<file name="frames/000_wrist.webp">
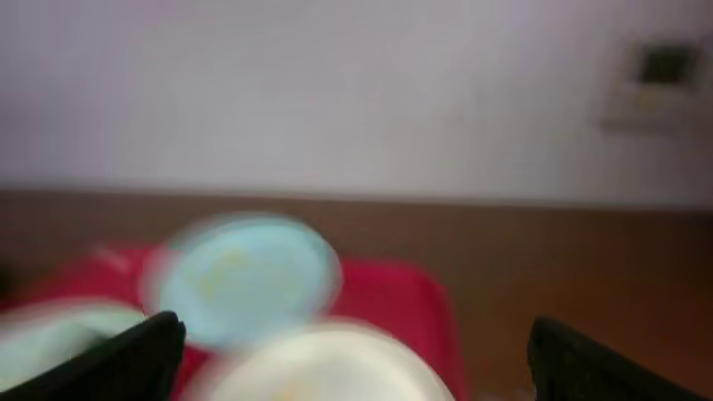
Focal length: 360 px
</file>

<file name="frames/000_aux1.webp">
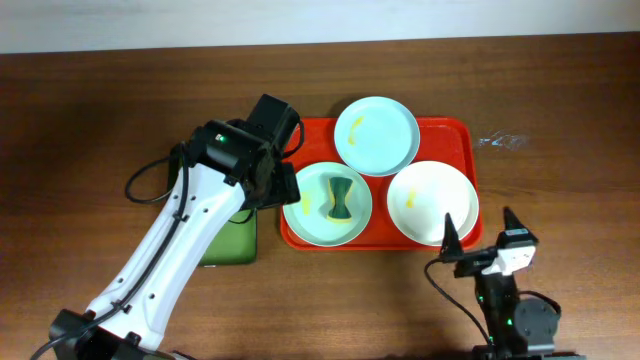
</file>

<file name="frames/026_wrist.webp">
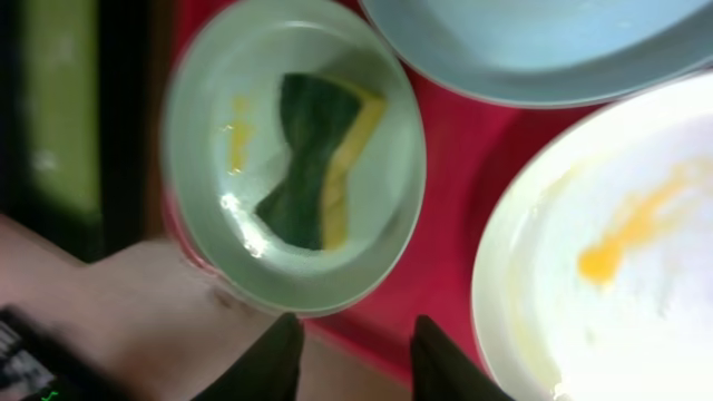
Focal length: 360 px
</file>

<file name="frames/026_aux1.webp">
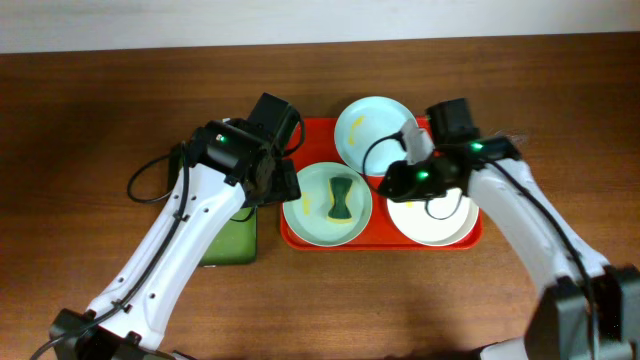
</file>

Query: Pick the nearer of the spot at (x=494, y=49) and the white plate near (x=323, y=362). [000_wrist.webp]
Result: the white plate near (x=323, y=362)
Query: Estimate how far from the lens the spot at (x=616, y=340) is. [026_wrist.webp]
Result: 163 millimeters
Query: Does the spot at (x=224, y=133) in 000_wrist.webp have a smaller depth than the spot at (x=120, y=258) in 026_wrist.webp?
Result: nope
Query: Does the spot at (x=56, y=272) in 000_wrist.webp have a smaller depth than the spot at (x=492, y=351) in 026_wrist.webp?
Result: nope
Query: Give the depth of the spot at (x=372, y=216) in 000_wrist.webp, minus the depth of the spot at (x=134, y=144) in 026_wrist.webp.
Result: 269 millimeters
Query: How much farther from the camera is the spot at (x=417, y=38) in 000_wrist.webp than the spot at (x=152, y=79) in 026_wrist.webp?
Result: 240 millimeters
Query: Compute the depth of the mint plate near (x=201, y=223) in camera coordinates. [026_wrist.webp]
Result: 259 millimeters
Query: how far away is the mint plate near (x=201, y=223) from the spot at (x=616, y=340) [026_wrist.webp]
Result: 253 millimeters
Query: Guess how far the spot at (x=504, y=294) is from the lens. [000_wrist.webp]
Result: 396 millimeters
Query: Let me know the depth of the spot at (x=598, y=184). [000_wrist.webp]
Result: 593 millimeters
